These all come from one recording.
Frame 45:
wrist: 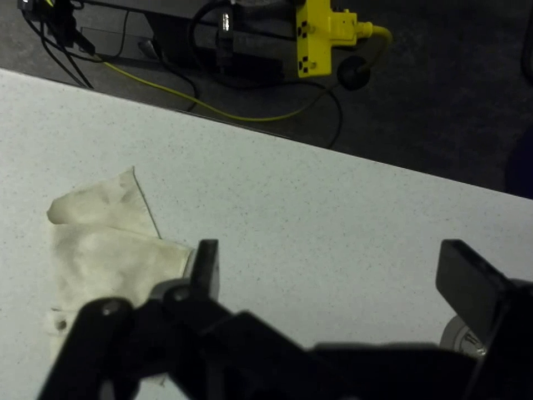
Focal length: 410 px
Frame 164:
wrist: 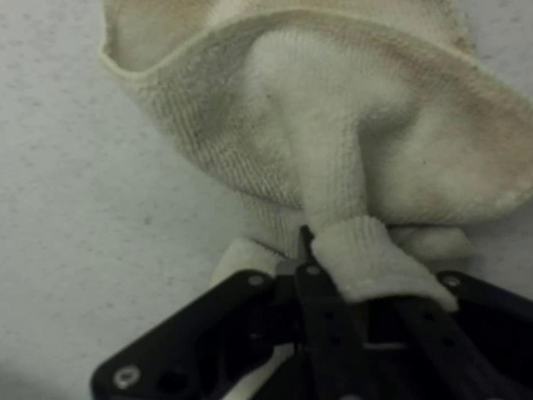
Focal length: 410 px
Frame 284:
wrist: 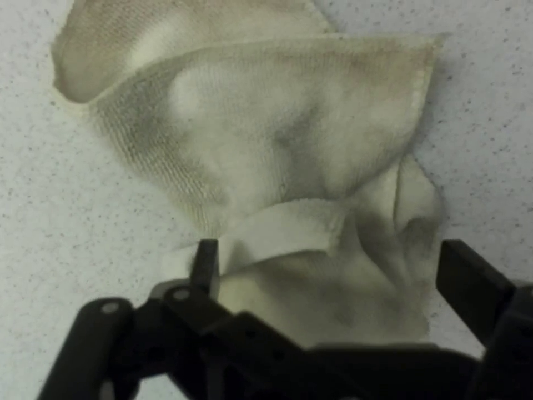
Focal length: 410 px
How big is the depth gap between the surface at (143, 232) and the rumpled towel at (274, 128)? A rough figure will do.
Around 3 cm deeper.
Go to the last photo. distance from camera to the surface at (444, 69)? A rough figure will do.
Its depth is about 20 cm.
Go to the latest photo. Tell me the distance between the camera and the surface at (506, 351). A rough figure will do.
9 cm, roughly.
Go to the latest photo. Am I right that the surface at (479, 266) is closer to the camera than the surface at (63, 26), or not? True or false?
true
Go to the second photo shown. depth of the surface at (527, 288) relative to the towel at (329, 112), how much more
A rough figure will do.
by 3 cm
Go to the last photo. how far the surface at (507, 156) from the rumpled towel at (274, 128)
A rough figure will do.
It's about 12 cm.
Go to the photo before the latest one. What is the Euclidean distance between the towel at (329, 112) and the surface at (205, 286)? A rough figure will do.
11 cm
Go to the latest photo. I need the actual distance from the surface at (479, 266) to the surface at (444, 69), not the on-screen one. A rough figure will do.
Somewhere around 11 cm.
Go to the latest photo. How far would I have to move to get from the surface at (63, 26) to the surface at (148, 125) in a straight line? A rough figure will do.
It's about 6 cm.
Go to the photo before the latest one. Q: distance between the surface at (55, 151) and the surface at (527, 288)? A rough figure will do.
Around 22 cm, point to point.
